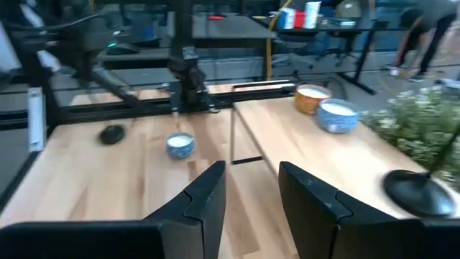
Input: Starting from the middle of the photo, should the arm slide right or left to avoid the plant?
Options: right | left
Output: left
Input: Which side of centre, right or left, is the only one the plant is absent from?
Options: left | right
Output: left
